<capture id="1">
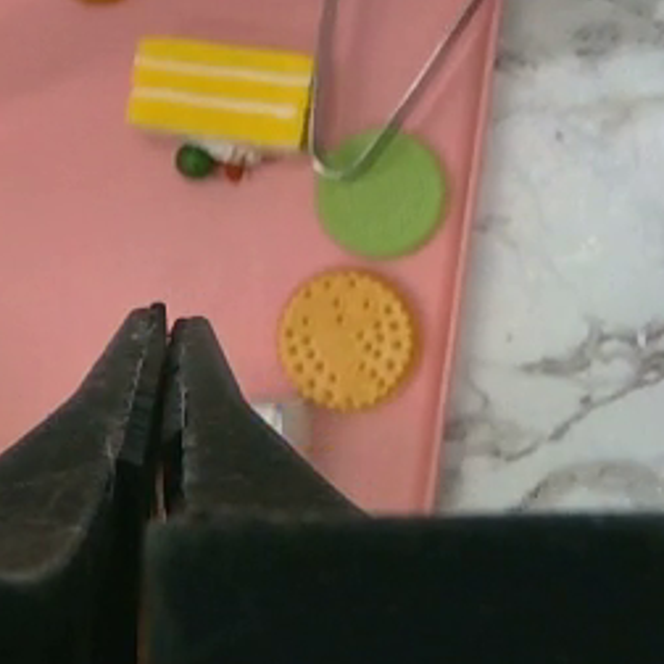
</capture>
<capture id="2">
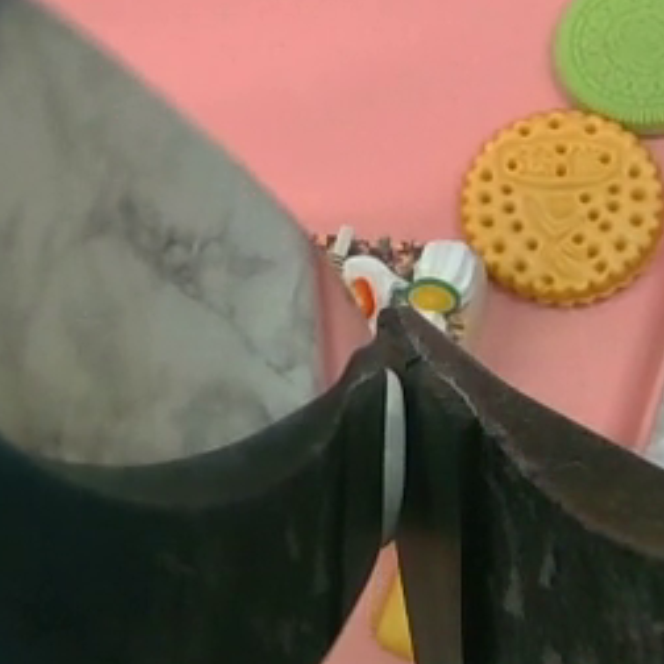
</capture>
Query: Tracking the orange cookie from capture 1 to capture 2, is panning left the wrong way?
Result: yes
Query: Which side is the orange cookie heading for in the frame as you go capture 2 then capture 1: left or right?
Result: left
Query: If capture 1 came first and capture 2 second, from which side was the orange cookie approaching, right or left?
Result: left
